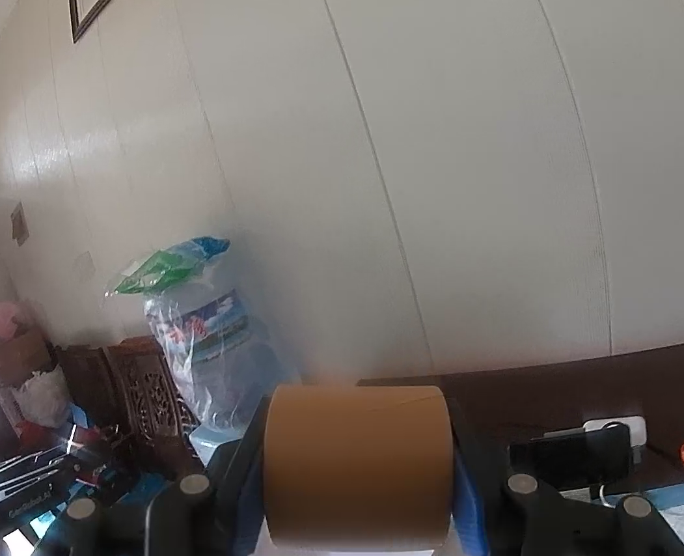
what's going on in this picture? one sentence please a gripper is holding a brown roll in front of a pale paneled wall, with a plastic-wrapped water jug, carved dark wood furniture and some clutter behind it.
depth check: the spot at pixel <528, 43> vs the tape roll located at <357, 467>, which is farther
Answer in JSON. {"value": "spot at pixel <528, 43>"}
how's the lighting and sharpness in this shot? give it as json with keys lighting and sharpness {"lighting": "dim indoor light with a soft glare on the left of the wall", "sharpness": "a bit soft"}
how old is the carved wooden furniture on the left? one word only unknown
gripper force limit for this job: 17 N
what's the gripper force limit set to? the gripper force limit is 17 N.
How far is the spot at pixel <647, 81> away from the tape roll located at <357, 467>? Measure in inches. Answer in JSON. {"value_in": 29.3}
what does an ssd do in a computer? stores data long term
